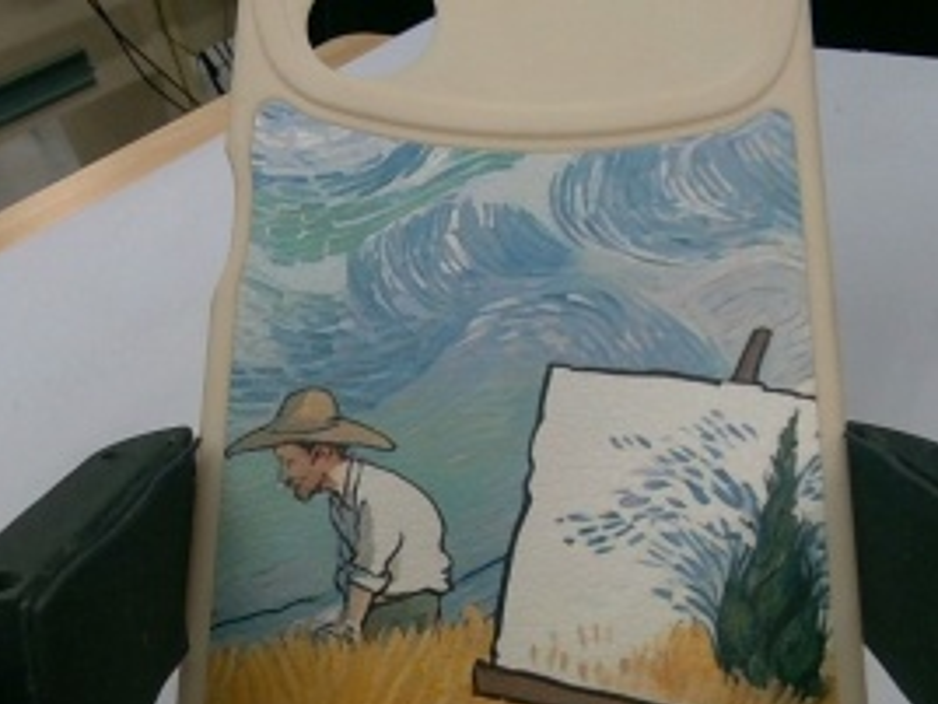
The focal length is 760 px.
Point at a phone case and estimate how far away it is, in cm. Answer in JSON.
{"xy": [516, 439], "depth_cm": 8.3}
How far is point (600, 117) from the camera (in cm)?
9.1
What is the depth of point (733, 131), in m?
0.09
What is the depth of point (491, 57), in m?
0.09
